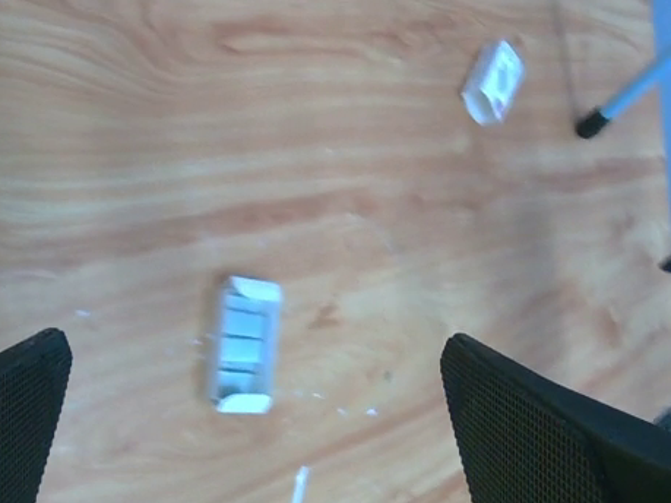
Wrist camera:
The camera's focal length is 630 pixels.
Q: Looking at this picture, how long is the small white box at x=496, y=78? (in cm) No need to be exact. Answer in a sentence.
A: Based on the photo, the length of the small white box at x=496, y=78 is estimated at 6 cm.
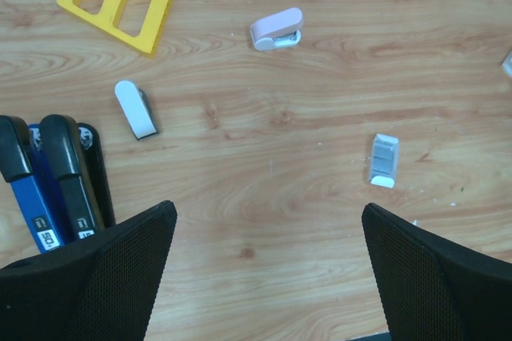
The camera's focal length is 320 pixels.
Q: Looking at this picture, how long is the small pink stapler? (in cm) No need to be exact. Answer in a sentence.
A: Based on the photo, the length of the small pink stapler is estimated at 6 cm.
